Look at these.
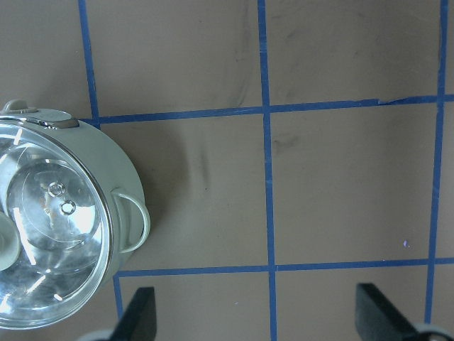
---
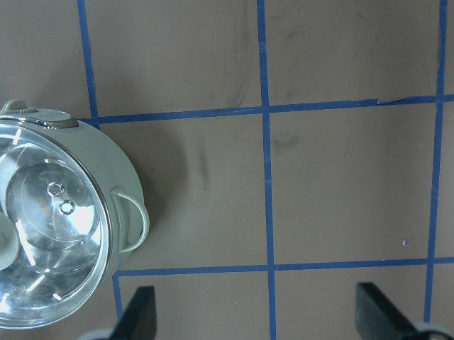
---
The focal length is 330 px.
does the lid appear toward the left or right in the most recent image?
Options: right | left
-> left
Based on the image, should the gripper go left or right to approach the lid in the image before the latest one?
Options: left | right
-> left
